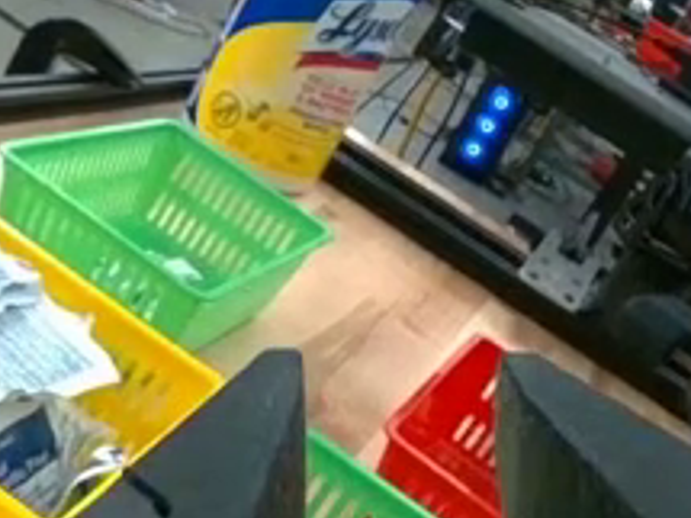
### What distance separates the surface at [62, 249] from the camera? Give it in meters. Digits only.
0.434

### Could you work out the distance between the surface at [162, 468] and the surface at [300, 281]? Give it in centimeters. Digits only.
55.1

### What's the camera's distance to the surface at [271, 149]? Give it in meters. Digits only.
0.714

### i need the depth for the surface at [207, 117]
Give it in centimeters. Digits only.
71.7

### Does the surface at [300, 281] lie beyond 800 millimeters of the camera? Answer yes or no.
No.

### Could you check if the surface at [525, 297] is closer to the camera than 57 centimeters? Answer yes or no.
No.

